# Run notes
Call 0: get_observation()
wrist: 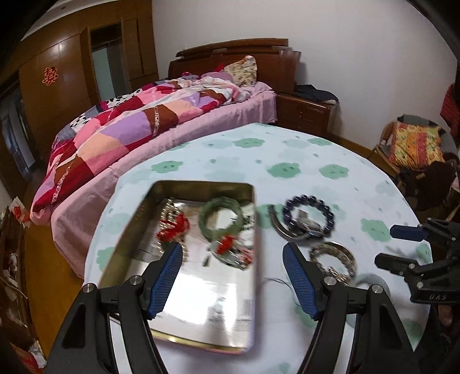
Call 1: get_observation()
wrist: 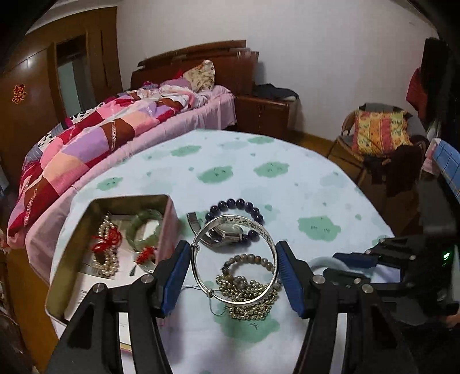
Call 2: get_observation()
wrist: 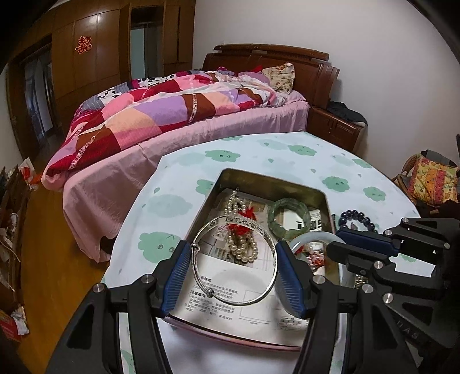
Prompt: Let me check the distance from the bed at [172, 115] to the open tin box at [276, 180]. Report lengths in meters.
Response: Around 0.726 m.

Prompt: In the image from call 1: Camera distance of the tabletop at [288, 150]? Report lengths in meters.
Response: Around 0.379 m.

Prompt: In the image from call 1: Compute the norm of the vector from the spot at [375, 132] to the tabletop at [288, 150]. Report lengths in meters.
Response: Around 0.869 m.

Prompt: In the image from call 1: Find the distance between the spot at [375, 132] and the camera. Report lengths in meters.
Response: Around 0.746 m.

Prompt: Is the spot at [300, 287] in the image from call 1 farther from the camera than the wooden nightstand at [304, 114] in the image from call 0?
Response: Nope.

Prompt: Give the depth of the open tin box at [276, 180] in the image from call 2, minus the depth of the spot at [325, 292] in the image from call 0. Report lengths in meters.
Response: 0.169 m.

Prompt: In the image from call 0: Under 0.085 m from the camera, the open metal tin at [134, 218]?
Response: Nope.

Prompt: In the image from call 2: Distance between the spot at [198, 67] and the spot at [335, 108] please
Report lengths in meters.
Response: Around 2.662 m.

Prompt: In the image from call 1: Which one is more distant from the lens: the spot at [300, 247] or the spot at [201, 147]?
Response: The spot at [201, 147].

